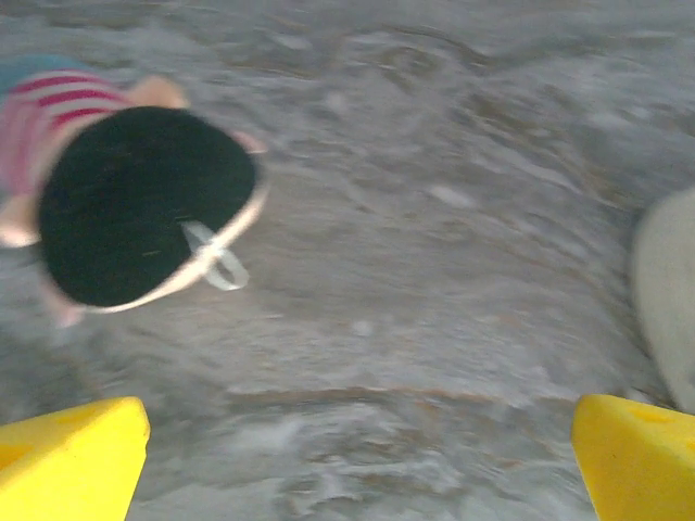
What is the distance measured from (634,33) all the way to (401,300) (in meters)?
0.335

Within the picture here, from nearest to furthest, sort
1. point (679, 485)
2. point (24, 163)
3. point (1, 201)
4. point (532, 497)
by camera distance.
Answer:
point (679, 485) → point (24, 163) → point (532, 497) → point (1, 201)

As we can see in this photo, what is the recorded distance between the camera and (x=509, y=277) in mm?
286

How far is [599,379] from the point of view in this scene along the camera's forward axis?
0.267 m

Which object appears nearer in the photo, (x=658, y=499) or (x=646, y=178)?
(x=658, y=499)

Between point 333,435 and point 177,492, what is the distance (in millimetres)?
88

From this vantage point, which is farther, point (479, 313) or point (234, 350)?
point (479, 313)

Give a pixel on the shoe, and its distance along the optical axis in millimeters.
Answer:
[665,295], 263 millimeters

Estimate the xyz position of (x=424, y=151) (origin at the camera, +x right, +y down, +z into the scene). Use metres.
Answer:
(0.053, -0.081, 0.314)

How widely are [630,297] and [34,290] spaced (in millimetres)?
384

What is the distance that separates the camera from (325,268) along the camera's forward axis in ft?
0.908

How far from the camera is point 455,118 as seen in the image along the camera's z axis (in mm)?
327

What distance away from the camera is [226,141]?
0.218 meters

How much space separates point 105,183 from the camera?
0.182 meters

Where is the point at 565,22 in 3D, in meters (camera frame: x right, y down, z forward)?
(0.189, -0.212, 0.374)

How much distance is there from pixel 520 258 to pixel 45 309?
0.303 metres

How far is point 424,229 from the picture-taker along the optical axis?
0.959 ft

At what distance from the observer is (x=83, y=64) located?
31.5 cm
